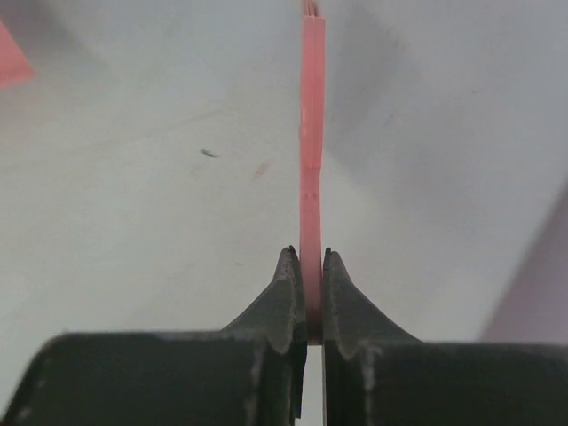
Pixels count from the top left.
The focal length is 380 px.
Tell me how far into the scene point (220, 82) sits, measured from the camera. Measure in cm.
approx. 32.2 cm
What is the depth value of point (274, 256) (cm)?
approx. 34.9 cm
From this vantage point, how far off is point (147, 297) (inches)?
approx. 12.7 in
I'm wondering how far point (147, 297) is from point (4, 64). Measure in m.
approx. 0.195 m
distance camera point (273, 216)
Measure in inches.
approx. 13.6 in
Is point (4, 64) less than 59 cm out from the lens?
yep
